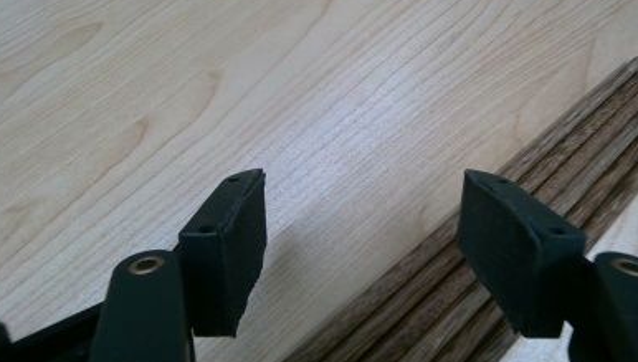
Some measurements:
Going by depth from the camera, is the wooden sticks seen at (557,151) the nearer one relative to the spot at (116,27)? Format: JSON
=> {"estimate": true}
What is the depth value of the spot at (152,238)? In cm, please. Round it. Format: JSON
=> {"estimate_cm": 12}
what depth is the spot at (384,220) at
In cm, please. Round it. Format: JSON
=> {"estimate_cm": 12}
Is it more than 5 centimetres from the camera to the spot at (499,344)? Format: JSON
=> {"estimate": true}
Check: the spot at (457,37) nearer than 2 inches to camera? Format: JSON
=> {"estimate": false}
